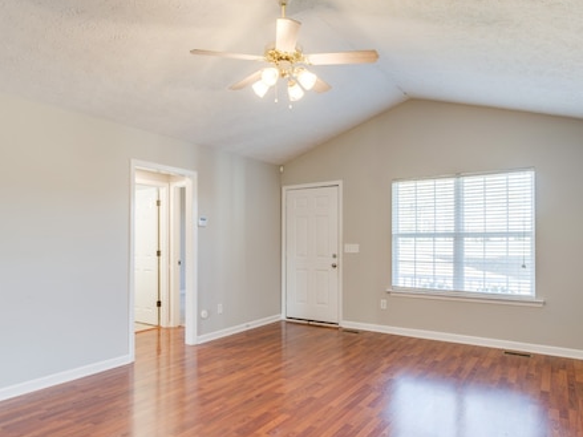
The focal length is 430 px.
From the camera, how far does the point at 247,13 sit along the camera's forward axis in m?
3.13

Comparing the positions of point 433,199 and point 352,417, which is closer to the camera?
point 352,417

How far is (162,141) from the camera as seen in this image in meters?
4.81

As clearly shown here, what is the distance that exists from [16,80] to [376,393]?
12.7ft

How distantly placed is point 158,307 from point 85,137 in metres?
3.00

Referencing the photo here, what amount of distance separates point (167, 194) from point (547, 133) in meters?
4.83

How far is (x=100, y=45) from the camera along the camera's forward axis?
3119 mm

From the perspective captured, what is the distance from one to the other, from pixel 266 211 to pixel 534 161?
3515mm

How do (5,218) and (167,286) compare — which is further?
(167,286)

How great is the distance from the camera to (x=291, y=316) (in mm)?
6645

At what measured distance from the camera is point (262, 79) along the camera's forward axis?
296 centimetres

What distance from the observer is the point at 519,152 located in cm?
502

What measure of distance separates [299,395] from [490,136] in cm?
376

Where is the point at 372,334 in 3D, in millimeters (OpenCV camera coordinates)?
(1090, 1572, 5742)

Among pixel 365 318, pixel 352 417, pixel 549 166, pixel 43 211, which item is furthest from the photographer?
pixel 365 318

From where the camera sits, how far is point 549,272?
15.8 ft

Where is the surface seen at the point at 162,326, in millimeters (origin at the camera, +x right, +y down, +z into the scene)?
(-1909, 1594, 6144)

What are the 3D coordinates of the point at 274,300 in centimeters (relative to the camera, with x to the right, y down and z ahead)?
(-28, 129, 657)

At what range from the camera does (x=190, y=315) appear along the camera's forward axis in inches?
204

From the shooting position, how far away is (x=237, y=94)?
4354mm

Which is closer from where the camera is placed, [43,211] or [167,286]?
[43,211]

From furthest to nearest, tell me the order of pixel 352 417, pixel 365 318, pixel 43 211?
1. pixel 365 318
2. pixel 43 211
3. pixel 352 417

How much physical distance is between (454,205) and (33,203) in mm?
4655
